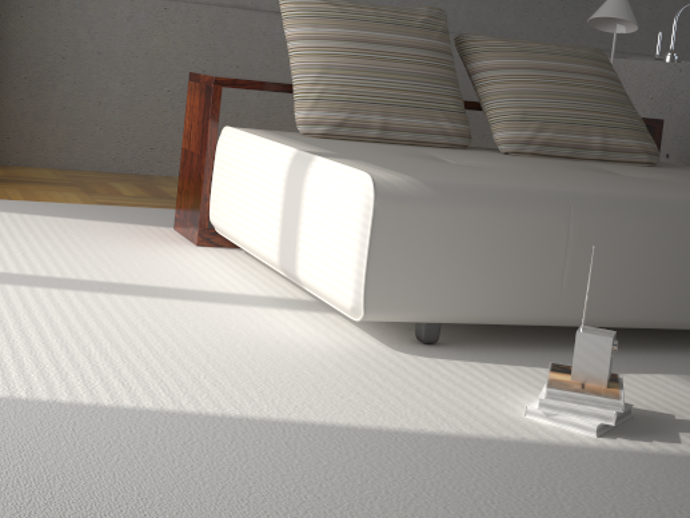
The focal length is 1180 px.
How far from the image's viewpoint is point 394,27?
496 cm

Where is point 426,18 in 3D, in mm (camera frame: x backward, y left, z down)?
(-5088, -356, -1046)

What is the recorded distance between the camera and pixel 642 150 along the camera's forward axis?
516 cm

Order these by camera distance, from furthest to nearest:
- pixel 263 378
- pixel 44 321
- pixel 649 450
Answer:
1. pixel 44 321
2. pixel 263 378
3. pixel 649 450

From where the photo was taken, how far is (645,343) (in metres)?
4.12

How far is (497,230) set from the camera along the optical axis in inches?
143

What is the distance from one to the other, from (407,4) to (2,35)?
264cm

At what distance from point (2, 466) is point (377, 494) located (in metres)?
0.74

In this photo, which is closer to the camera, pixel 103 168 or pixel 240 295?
pixel 240 295

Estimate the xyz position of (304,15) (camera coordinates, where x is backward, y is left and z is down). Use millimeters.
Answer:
(-4876, 165, -1019)

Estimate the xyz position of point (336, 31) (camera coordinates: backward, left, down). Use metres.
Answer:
(-4.85, 0.03, -0.94)

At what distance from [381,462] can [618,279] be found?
1.50 m

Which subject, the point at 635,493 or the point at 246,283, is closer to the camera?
the point at 635,493

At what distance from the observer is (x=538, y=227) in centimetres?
368

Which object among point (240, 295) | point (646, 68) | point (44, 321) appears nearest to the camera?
point (44, 321)

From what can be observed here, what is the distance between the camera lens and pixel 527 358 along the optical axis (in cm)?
370

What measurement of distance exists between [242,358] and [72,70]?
4.13 metres

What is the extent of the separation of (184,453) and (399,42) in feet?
9.24

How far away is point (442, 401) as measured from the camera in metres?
3.13

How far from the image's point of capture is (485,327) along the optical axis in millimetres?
4061

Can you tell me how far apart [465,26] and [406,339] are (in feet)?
14.9
